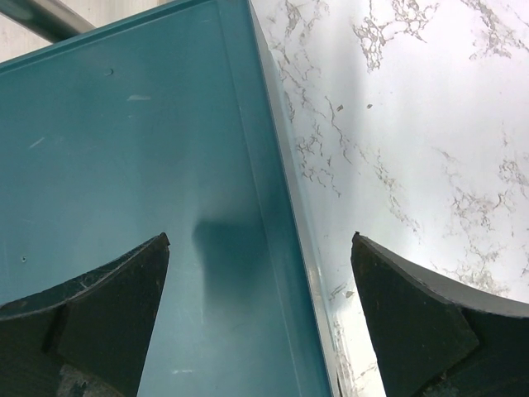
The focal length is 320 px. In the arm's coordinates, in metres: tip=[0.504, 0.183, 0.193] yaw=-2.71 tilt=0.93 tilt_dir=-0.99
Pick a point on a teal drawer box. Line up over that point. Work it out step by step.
Teal drawer box: pixel (124, 165)
Going straight down, the gripper lands at: (264, 241)
Offset right in the image ≈ -0.078 m
Offset up in the image ≈ 0.041 m
Image right, in the arm's axes = (cos(yaw), sin(yaw)) = (cos(-2.71), sin(-2.71)) = (-0.908, -0.418)
Image up, in the arm's axes = (-sin(yaw), cos(yaw)) = (0.418, -0.908)
Move = offset right · image right + offset up · image up = -0.078 · (-0.908, -0.418) + 0.041 · (0.418, -0.908) = (0.088, -0.005) m
Target = tip + move = (0.504, 0.183) + (0.088, -0.005) = (0.592, 0.178) m
Length of the move = √(0.088² + (-0.005)²) = 0.088 m
Lined up before moving (within 0.02 m)? 0.088 ≥ 0.02, so no
